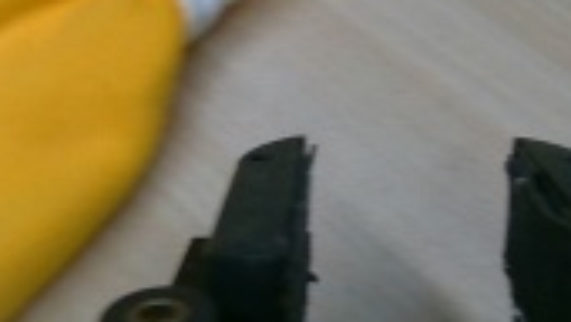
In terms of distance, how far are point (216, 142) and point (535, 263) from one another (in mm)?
70

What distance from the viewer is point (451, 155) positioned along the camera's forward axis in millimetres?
136

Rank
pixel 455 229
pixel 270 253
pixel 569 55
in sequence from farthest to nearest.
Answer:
pixel 569 55 > pixel 455 229 > pixel 270 253

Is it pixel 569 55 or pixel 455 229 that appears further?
pixel 569 55

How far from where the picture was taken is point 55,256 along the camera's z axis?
0.125 metres

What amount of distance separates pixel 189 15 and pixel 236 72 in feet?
0.049

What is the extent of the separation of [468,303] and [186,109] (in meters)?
0.063

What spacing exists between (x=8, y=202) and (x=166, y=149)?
28 millimetres

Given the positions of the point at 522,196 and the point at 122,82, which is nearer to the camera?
the point at 522,196

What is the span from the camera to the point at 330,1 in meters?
0.154

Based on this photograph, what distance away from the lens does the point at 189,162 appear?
13.4 centimetres

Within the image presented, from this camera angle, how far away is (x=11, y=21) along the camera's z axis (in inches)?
5.78

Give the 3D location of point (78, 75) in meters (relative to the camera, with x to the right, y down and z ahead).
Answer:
(-0.039, -0.016, 0.141)

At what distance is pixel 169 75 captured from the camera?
142 mm

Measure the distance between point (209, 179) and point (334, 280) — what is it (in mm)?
29

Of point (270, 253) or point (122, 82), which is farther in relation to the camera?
point (122, 82)

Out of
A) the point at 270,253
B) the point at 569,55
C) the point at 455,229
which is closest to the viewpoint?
the point at 270,253

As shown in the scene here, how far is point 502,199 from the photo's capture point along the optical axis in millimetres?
132

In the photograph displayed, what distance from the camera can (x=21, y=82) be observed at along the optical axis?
5.51 inches

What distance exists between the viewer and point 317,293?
0.401ft

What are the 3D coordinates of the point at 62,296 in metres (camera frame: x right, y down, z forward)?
(-0.036, 0.022, 0.121)

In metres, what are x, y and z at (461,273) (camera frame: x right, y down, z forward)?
(0.031, 0.019, 0.124)
